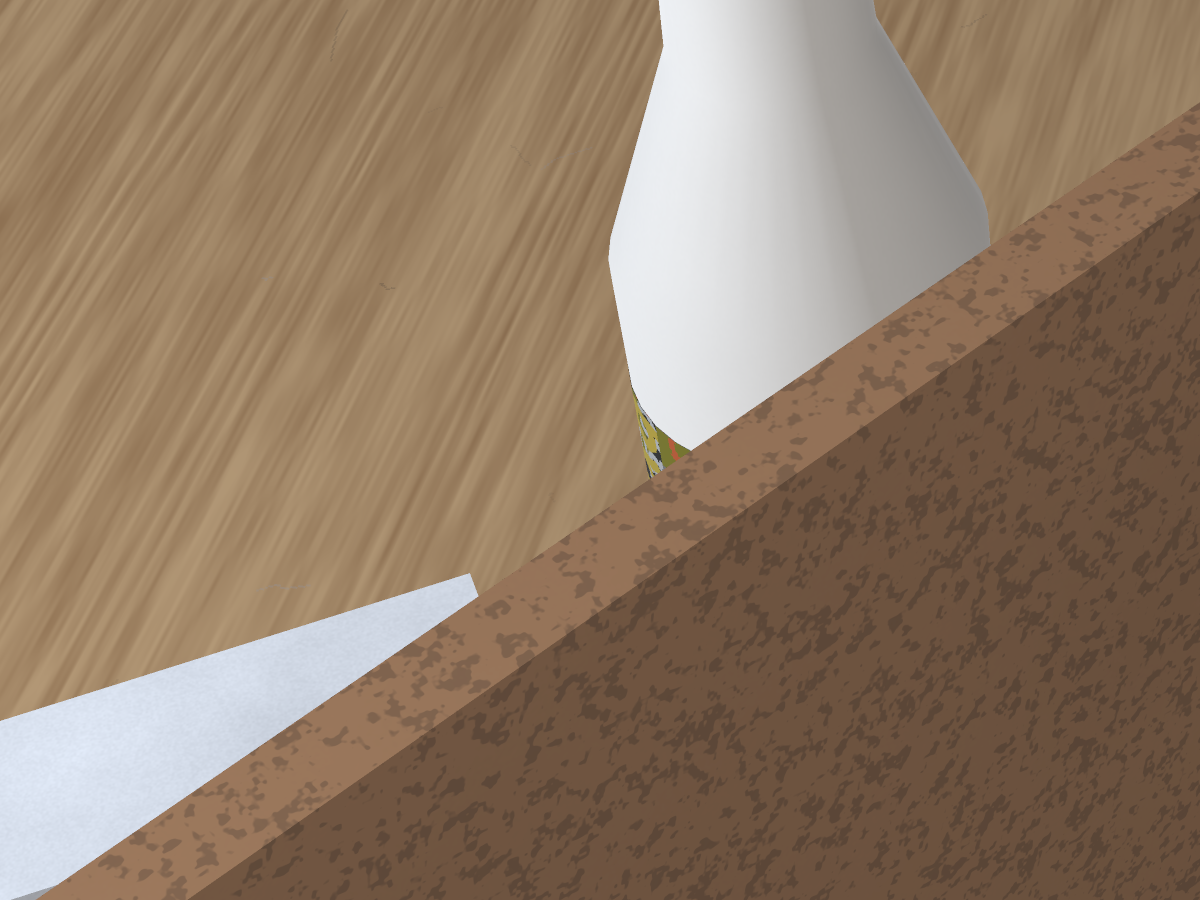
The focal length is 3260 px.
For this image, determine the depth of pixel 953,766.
Roughly 16.2 inches.
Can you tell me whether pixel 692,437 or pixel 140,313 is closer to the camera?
Looks like pixel 692,437.
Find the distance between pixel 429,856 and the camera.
13.8 inches.
